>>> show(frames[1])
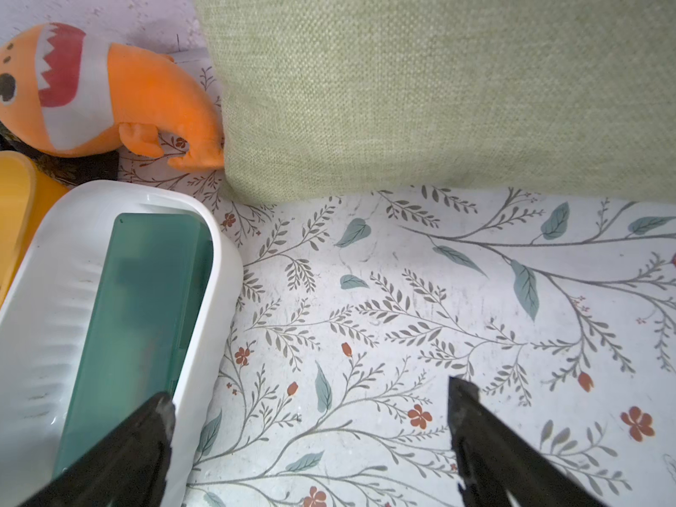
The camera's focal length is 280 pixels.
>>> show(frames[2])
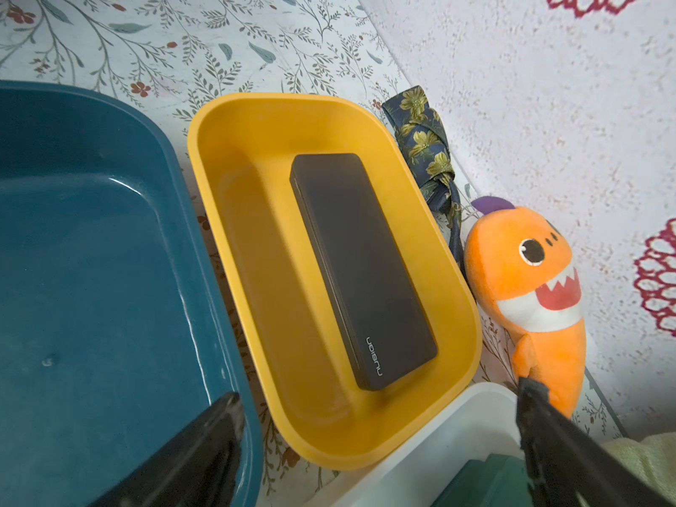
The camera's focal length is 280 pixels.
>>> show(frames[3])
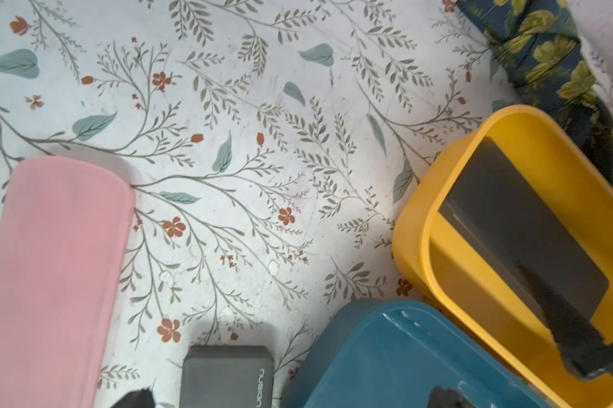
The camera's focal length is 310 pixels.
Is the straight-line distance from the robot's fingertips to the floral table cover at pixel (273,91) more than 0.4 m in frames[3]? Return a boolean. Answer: False
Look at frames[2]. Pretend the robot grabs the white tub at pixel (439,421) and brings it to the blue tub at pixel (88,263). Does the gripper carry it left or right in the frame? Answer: left
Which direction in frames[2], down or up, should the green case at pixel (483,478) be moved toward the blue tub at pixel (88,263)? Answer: up
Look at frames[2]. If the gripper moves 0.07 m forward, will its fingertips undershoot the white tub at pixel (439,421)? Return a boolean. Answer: False
